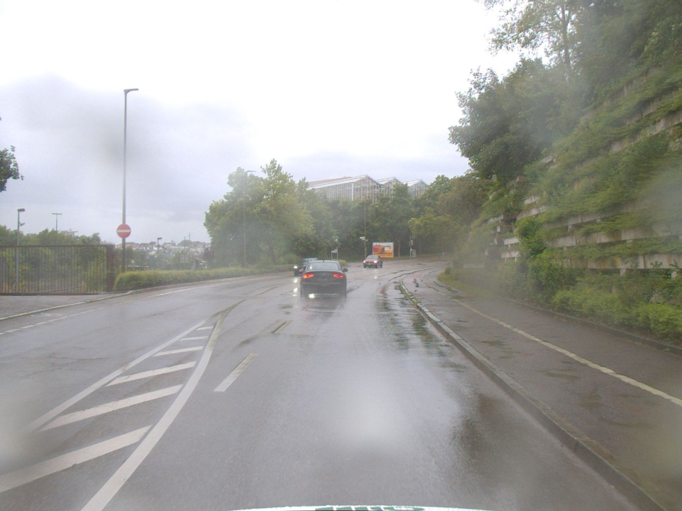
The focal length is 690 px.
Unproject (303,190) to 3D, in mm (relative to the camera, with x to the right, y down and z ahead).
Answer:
(-4175, -6981, 77156)

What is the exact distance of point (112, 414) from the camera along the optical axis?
20.7ft

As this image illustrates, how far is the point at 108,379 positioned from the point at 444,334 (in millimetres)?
7024

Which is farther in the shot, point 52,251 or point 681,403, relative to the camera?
point 52,251

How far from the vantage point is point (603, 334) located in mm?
11312

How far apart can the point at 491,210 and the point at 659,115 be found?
19538mm

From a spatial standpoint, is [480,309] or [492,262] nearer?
[480,309]

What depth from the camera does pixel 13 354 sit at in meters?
9.87

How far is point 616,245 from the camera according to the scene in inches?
587

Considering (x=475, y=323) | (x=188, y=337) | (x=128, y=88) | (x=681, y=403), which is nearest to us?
(x=681, y=403)

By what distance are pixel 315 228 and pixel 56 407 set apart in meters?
61.9

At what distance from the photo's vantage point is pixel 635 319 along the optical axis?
39.4 feet

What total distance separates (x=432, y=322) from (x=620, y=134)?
6672mm

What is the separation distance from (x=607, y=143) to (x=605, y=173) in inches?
54.3

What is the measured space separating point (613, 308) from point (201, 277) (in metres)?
28.4

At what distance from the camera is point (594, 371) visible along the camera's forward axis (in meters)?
8.25

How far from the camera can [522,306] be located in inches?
741

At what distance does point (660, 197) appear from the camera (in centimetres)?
1363

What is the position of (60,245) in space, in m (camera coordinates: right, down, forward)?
(-12.56, -0.45, 30.69)

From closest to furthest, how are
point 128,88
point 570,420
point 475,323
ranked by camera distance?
point 570,420, point 475,323, point 128,88

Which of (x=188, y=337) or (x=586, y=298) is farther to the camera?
(x=586, y=298)

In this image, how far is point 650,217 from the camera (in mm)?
13306

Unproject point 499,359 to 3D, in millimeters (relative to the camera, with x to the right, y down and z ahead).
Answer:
(2129, 1327, 9264)
